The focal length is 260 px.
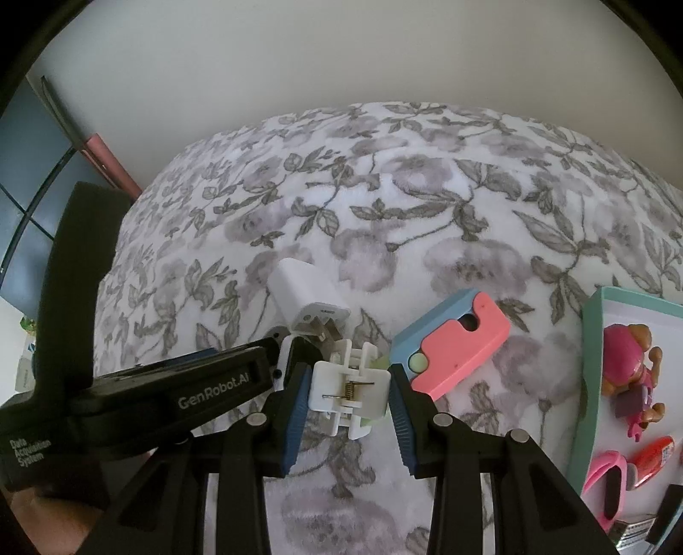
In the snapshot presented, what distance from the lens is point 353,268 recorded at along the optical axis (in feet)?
0.641

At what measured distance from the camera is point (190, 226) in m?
0.309

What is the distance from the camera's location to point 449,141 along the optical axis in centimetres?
23.8

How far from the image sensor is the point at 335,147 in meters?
0.288

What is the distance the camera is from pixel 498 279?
0.158 m

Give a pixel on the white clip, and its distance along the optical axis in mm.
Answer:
(350, 393), 114 mm

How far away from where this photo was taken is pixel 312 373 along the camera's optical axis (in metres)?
0.118

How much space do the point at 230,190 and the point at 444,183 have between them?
0.902 ft

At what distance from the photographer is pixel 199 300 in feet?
0.761

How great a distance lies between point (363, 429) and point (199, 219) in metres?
0.332

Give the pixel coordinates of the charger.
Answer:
(299, 295)

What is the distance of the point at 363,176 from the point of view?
0.224m

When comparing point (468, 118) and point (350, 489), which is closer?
point (350, 489)

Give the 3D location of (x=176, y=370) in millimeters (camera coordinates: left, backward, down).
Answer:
(57, -73, 23)

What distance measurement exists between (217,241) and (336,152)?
0.570 ft

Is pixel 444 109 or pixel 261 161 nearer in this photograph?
pixel 444 109

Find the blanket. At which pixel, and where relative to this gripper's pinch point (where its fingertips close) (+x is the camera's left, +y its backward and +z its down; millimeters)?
(427,192), offset (-70, -79, -131)

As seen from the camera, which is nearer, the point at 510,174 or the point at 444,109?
the point at 510,174

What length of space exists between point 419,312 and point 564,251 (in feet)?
0.427

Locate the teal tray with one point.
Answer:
(591,342)

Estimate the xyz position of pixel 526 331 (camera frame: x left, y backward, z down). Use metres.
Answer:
(-0.114, -0.138, 0.020)
